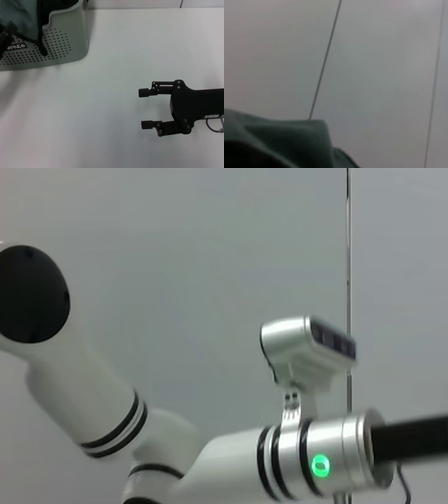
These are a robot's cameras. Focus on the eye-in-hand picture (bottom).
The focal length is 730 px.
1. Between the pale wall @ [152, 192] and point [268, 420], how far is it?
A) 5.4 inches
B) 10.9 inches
B)
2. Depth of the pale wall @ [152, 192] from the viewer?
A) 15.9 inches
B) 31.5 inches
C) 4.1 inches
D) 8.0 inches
B)
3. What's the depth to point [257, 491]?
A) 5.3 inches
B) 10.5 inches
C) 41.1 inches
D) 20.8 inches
D)
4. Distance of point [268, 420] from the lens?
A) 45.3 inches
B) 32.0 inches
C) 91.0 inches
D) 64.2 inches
B)
